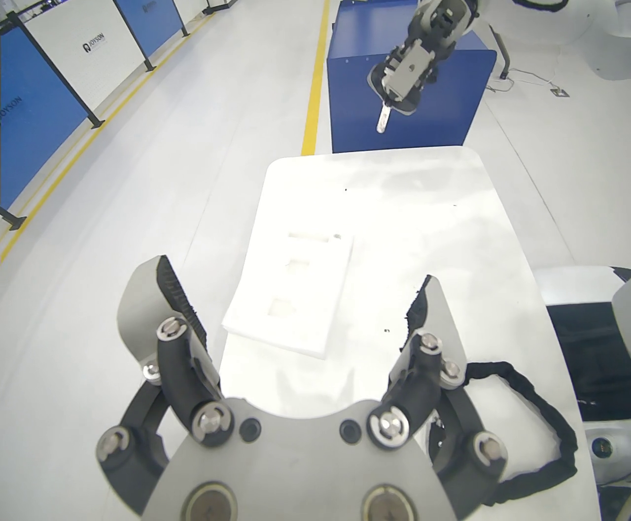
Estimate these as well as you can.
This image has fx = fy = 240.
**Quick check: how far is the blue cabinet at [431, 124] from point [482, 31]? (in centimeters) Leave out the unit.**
326.1

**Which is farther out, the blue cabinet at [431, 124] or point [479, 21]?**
point [479, 21]

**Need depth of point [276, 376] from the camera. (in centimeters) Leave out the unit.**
41.5

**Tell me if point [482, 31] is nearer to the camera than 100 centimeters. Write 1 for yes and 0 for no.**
0

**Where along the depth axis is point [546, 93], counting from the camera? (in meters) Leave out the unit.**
1.680

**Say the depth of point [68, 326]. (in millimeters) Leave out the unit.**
1272

